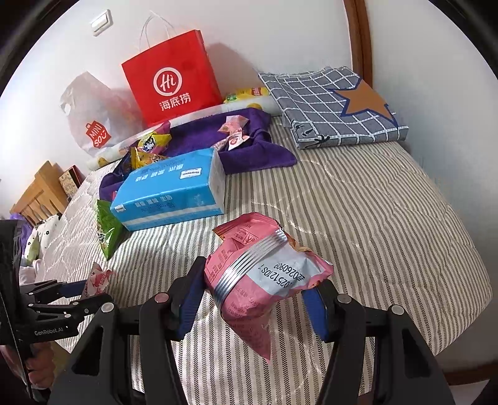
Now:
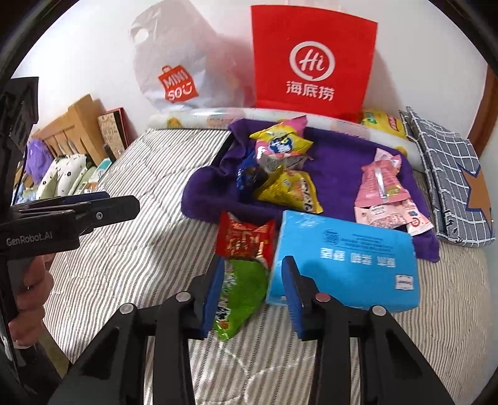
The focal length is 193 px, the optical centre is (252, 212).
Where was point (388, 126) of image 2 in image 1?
[250, 96]
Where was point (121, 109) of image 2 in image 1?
[74, 166]
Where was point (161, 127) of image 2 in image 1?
[96, 167]
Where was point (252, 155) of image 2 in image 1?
[128, 156]
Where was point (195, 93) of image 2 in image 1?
[109, 136]
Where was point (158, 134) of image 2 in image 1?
[95, 173]
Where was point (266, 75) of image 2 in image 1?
[145, 105]
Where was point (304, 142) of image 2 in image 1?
[163, 136]
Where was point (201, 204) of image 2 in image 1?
[104, 193]
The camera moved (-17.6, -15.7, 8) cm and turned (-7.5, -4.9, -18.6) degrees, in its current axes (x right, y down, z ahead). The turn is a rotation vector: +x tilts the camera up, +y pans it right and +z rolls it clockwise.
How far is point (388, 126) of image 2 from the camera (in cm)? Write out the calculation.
Same point in image 1: (250, 96)
Lens distortion: too large to triangulate
Depth ≈ 33.1 cm
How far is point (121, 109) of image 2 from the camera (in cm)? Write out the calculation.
Same point in image 1: (74, 166)
Lens distortion: too large to triangulate
Depth ≈ 56.0 cm
